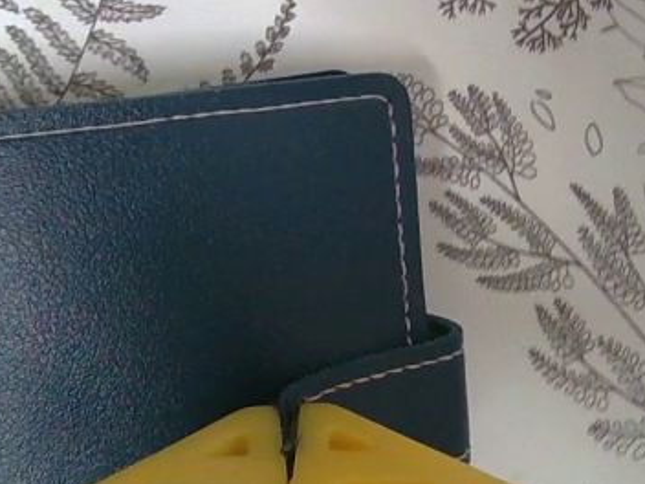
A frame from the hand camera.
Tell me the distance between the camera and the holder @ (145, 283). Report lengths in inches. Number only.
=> 3.8
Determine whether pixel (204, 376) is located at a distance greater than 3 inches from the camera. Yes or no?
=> Yes
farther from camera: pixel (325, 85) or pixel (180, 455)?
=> pixel (325, 85)
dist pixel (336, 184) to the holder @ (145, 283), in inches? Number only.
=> 1.2
